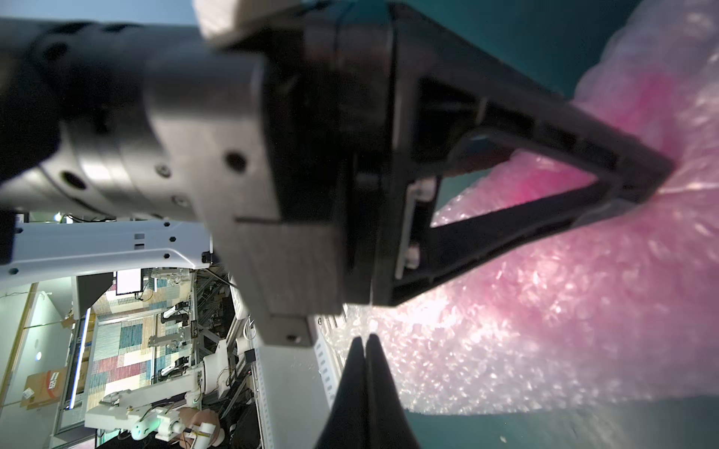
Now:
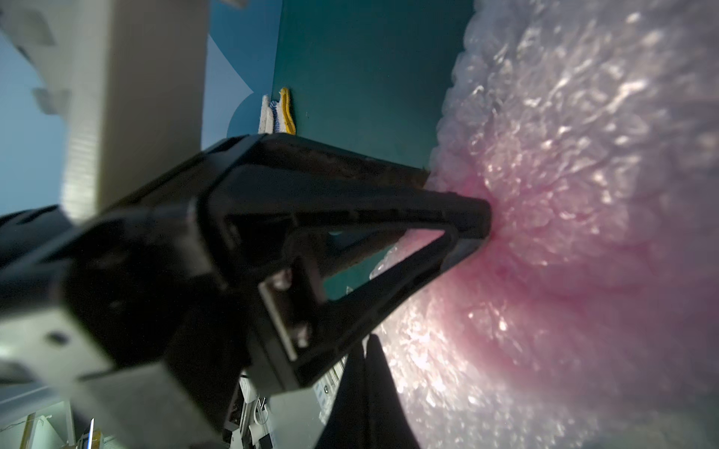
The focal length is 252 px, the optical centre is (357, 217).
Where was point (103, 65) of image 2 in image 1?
out of view
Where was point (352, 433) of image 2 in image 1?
on the gripper
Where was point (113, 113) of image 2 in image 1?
out of view
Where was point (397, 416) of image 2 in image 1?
on the gripper
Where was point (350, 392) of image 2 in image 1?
on the gripper
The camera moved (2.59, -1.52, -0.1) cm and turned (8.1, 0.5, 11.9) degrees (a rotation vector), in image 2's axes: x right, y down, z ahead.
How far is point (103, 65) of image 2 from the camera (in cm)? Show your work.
Match in image 1: out of view, so can't triangulate
Estimated depth ≈ 6.0 cm
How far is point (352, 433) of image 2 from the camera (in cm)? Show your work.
Match in image 1: it moves with the camera, so can't triangulate
Estimated depth ≈ 6.0 cm
